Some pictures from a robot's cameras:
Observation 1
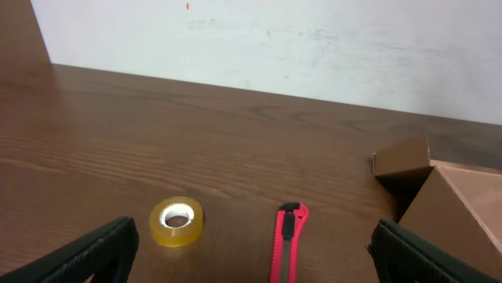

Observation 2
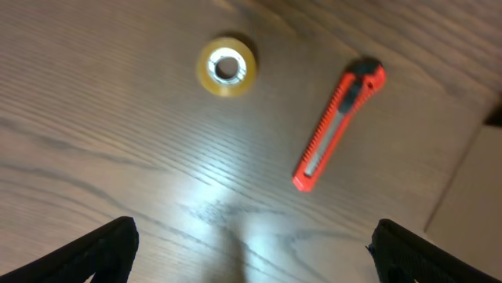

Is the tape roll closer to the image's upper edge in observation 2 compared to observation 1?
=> Yes.
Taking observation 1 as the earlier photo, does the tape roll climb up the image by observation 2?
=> Yes.
